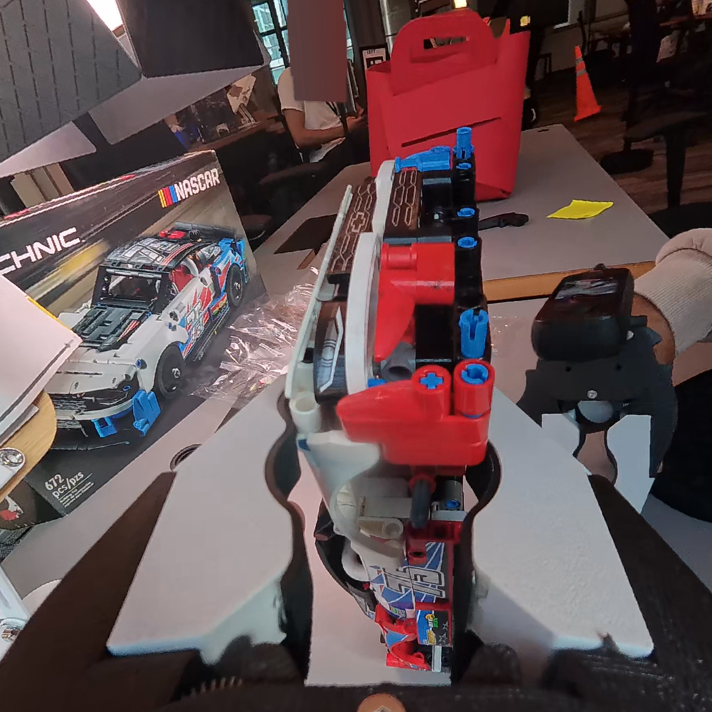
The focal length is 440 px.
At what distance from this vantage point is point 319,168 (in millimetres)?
1408

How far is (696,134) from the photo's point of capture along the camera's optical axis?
12.775 feet

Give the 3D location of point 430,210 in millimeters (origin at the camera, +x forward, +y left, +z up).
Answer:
(156, -26, 47)

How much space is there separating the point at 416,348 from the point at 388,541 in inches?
2.53

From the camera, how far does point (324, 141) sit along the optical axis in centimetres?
304.8

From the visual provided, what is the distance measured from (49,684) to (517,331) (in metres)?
0.579

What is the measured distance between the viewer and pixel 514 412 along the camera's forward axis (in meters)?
0.109

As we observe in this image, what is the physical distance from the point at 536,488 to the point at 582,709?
1.69 inches

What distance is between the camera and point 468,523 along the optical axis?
76mm

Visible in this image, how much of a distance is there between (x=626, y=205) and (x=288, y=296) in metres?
0.592

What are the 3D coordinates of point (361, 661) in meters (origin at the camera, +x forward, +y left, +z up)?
(0.267, -0.004, -0.205)

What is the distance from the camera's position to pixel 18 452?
11.09 inches

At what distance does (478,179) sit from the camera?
0.915 meters

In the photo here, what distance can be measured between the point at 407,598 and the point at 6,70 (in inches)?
16.62

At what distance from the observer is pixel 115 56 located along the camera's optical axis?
0.324 m

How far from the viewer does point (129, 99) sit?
0.540 metres

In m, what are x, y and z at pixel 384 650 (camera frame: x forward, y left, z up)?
(0.269, -0.020, -0.199)
